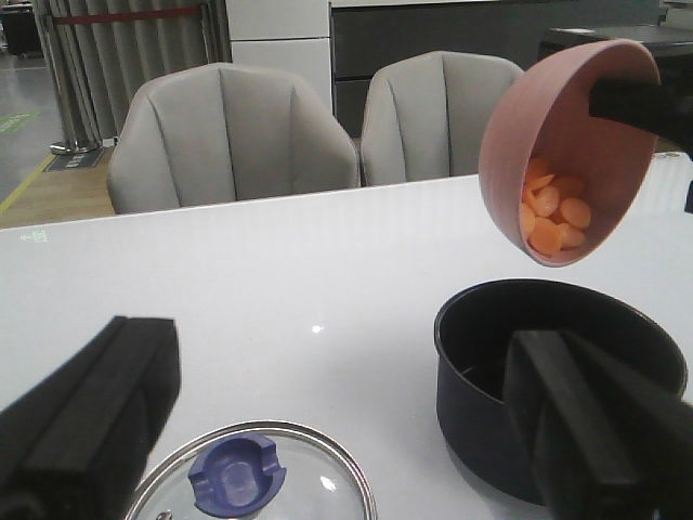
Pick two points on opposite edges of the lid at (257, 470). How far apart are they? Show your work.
Physical size ~ 15.3 cm
Opposite edges: (154, 470), (361, 470)
Apparent size = 361 - 154 = 207 px
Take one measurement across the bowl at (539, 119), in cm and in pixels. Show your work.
Physical size ~ 12.9 cm
Opposite edges: (517, 246), (621, 39)
Apparent size = sqrt((621 - 517)**2 + (246 - 39)**2) = 232 px
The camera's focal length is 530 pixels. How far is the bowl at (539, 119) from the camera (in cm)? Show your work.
Depth = focal length * physical size / apparent size = 530 * 12.9 / 232 = 29.5 cm
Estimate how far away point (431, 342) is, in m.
0.534
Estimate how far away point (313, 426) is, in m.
0.442
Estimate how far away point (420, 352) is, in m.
0.521
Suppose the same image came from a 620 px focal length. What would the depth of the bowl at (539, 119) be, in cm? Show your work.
Depth = focal length * physical size / apparent size = 620 * 12.9 / 232 = 34.5 cm
